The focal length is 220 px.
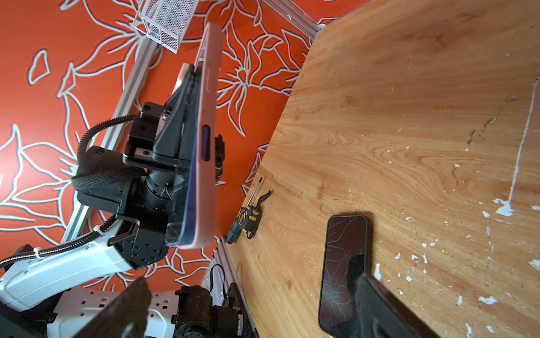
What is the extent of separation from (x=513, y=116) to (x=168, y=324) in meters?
0.54

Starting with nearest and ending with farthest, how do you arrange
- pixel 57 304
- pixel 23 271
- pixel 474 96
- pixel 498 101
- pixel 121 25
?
pixel 498 101 < pixel 474 96 < pixel 23 271 < pixel 57 304 < pixel 121 25

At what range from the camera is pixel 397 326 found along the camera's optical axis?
7.4 centimetres

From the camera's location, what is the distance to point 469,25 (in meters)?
0.31

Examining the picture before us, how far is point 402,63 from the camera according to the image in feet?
1.25

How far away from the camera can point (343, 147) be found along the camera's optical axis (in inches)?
16.90

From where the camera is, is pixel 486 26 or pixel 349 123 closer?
pixel 486 26

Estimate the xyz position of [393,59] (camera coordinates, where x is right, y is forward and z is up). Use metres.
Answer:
(0.215, 0.401, 0.181)

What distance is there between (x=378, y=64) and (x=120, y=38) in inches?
24.98

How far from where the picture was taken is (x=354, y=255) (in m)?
0.32

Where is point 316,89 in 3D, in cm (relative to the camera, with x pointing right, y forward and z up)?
(12.0, 58.7, 19.6)

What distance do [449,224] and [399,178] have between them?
0.08 meters

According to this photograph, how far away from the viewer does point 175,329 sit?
40.1 cm

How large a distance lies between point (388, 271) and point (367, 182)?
119 mm

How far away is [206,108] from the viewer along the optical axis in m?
0.13

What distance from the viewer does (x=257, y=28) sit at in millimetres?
694

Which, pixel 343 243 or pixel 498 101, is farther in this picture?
pixel 343 243

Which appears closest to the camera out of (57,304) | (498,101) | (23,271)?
(498,101)

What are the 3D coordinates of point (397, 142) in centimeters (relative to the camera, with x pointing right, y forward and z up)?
(18.4, 33.8, 3.7)

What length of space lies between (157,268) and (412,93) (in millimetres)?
807

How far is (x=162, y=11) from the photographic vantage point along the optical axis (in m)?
0.51

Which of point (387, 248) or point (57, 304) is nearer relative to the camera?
point (387, 248)

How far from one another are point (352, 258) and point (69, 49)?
2.509 feet
